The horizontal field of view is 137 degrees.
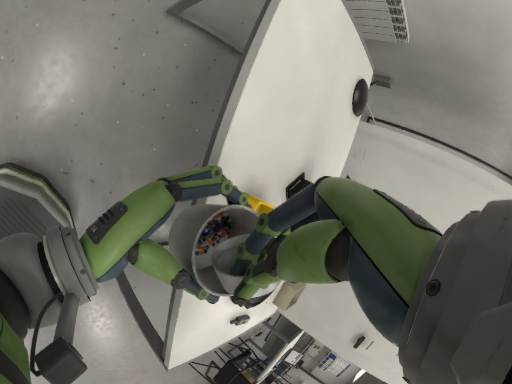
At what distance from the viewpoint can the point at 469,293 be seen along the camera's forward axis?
0.02 metres

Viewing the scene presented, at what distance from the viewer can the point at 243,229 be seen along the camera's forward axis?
0.891 feet

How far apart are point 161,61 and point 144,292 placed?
1.42 m

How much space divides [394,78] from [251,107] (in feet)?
7.03

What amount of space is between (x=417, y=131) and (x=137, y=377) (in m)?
5.04

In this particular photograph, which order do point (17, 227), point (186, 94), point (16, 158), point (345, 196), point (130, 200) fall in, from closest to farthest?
1. point (345, 196)
2. point (130, 200)
3. point (17, 227)
4. point (16, 158)
5. point (186, 94)

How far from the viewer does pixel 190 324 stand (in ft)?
1.55

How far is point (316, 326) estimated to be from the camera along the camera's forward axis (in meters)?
0.92

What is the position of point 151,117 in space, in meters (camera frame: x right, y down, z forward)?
(-0.496, -0.353, 0.893)

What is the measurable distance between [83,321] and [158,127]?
1.36 meters

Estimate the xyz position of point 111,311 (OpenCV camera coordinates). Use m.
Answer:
(-0.988, 0.817, 1.072)

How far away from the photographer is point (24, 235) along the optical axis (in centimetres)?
8.7

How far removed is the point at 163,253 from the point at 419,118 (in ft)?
10.44

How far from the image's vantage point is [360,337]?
30.17 inches

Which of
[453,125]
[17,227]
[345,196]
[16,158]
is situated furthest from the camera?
[453,125]

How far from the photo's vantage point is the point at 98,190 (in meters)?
0.82

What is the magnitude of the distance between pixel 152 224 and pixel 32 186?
2.367 ft

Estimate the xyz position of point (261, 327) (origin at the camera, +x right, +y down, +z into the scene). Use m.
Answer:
(0.105, 2.596, 3.545)

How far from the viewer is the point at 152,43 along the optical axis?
2.373 feet

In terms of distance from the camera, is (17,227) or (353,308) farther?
(353,308)

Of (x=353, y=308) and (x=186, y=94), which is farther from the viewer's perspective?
(x=186, y=94)

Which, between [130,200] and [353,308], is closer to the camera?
[130,200]

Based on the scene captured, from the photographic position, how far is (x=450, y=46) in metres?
0.76
